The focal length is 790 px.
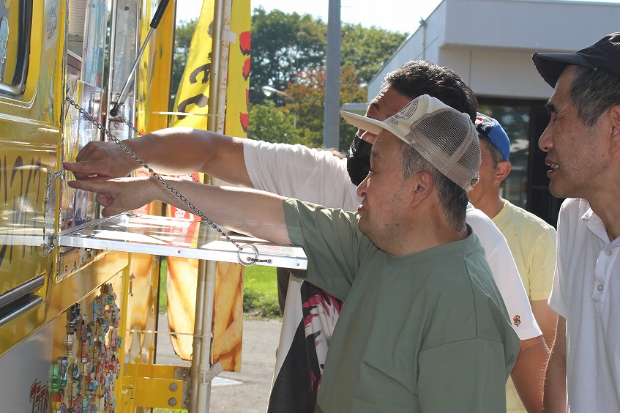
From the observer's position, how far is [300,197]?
296 centimetres

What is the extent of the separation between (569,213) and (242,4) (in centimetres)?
216

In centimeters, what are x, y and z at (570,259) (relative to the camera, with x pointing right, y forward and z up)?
(75, 231, -15)

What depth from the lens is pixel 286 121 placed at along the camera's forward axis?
22.0m

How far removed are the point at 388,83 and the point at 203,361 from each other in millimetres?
1497

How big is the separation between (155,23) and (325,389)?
174 centimetres

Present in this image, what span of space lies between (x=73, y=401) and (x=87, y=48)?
104cm

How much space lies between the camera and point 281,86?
5029 cm

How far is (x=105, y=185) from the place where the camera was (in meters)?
2.21

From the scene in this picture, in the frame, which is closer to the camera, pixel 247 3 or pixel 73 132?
pixel 73 132

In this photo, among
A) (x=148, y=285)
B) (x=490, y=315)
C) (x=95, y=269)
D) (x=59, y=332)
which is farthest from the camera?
(x=148, y=285)

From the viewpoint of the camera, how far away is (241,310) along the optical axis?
13.4 ft

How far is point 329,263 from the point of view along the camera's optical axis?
92.9 inches

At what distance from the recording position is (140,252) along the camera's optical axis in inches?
69.7

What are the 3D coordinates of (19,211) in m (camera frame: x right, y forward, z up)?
(-0.61, 1.66, -0.01)

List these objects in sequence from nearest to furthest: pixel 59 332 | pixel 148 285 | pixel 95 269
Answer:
pixel 59 332
pixel 95 269
pixel 148 285

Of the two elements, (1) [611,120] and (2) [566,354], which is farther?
(2) [566,354]

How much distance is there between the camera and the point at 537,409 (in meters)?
2.54

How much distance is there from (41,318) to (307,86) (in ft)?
89.5

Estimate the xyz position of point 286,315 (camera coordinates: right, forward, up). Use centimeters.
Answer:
(-7, 254, -34)

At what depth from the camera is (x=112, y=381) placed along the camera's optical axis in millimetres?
2752

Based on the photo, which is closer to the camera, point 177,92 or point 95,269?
point 95,269

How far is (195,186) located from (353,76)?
1233 inches
